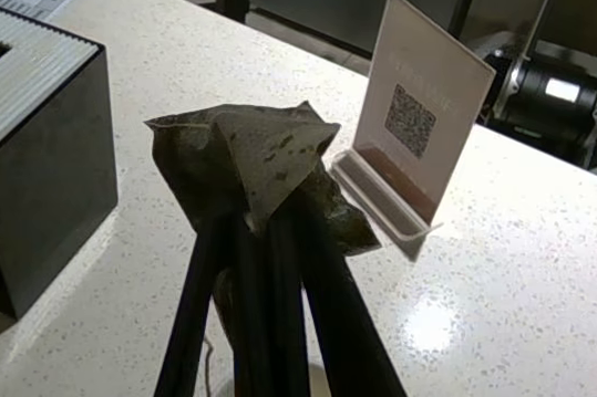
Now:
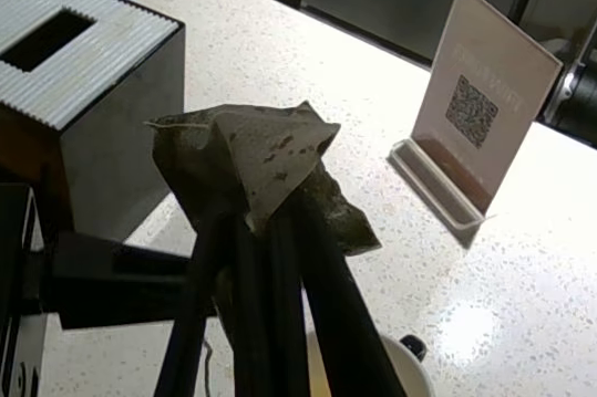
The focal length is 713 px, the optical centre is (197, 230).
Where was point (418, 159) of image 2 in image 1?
[360, 170]
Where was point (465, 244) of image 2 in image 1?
[412, 257]
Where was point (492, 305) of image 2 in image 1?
[441, 320]
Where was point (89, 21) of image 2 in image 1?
[4, 48]
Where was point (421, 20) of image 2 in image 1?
[369, 19]
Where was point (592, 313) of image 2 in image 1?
[541, 321]
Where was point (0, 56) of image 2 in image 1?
out of view
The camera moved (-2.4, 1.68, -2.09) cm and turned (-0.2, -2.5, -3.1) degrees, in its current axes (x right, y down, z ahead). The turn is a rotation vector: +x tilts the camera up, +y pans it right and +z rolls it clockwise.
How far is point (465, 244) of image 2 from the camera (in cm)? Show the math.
Same point in image 1: (412, 257)
Lens distortion: small
Without the rotation = (412, 257) rotated by (0.2, 2.5, 3.1) degrees = (445, 267)
Parallax in y = 267 - 244 = 23 px
Pixels from centre = 267 - 230 = 37 px
Depth = (focal length × move down - pixels from centre × move ahead) / parallax = (713 × 1.68 - 37 × (-2.09)) / 23 = (1197.84 - (-77.33)) / 23 = 1275.17 / 23 = 55.4 cm
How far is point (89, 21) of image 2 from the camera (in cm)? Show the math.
Same point in image 1: (4, 48)
Lens distortion: small
Without the rotation = (4, 48) rotated by (0.2, 2.5, 3.1) degrees = (47, 38)
Parallax in x = 47 - 89 = -42 px
Pixels from centre = 47 - 197 = -150 px
Depth = (focal length × move right - pixels from centre × move ahead) / parallax = (713 × (-2.4) - (-150) × (-2.09)) / (-42) = (-1711.2 - 313.5) / (-42) = -2024.7 / (-42) = 48.2 cm
